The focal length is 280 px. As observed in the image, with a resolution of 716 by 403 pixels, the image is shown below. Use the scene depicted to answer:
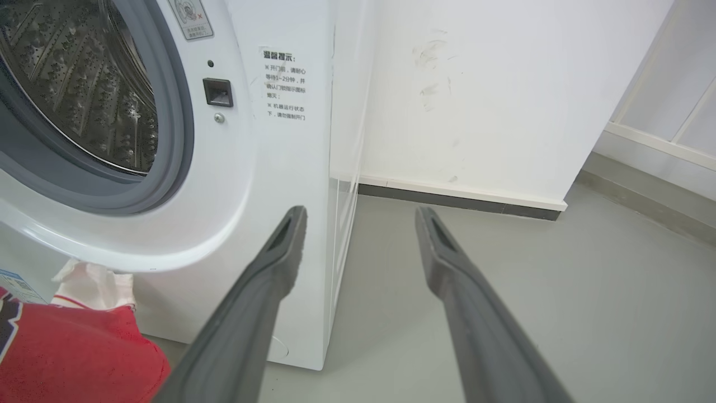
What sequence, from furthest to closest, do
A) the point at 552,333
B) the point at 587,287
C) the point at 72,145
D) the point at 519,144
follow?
the point at 519,144 > the point at 587,287 > the point at 552,333 > the point at 72,145

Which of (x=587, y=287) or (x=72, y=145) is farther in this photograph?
(x=587, y=287)

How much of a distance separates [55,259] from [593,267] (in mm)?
1169

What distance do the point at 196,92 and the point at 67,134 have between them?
336 mm

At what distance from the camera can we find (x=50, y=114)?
385 mm

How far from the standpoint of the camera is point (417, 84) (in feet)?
2.475

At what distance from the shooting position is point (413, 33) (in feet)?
2.253

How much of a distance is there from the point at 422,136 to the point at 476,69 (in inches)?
8.74

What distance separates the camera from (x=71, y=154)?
38.5 cm

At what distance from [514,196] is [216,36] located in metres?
0.929

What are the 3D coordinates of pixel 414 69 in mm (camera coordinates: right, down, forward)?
(155, -345, 732)

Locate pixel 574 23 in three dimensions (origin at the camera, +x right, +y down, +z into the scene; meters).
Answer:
(0.516, -0.413, 0.627)

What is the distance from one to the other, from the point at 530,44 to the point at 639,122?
35.25 inches

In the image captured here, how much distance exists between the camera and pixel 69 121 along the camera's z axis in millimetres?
491

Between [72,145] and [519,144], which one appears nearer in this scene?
[72,145]

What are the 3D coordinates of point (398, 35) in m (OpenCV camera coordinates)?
(0.106, -0.412, 0.693)

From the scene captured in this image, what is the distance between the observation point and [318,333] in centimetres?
40.2

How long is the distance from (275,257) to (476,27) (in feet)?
2.581

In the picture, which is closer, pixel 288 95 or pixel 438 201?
pixel 288 95

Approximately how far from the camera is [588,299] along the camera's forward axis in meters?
0.659

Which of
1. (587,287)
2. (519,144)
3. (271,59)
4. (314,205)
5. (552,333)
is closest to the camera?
(271,59)

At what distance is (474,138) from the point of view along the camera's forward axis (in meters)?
0.809

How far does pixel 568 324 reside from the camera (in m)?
0.600
